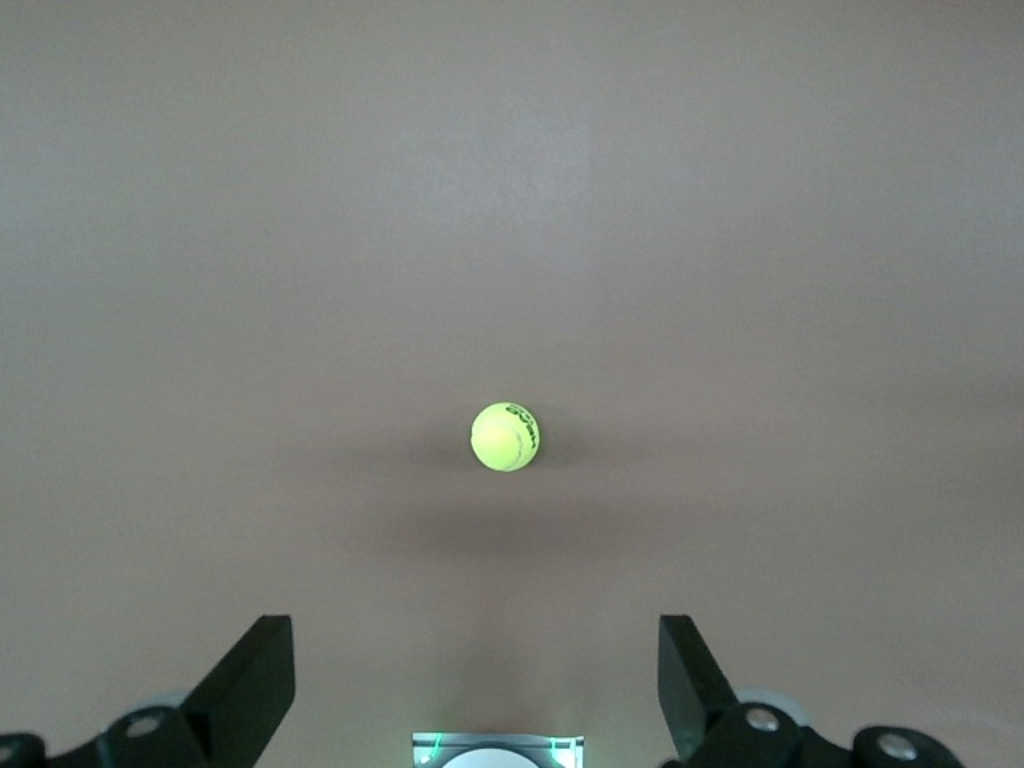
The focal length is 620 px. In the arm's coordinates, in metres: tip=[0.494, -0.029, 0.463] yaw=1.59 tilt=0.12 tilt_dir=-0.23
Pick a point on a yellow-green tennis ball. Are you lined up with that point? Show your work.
Yellow-green tennis ball: pixel (506, 432)
Spot straight below the gripper: (520, 357)
Gap right in the image ≈ -0.012 m
Gap up in the image ≈ -0.063 m
Image right, in the arm's axes = (cos(yaw), sin(yaw)) = (cos(1.59), sin(1.59)) = (-0.019, 1.000)
Image up, in the arm's axes = (-sin(yaw), cos(yaw)) = (-1.000, -0.019)
Move = gap right × image right + gap up × image up = -0.012 × (-0.019, 1.000) + (-0.063) × (-1.000, -0.019) = (0.063, -0.011) m
Target = tip + move = (0.494, -0.029) + (0.063, -0.011) = (0.557, -0.040) m
Distance to move = √(0.063² + (-0.011)²) = 0.064 m
Lined up (within 0.02 m)? 0.064 ≥ 0.02, so no
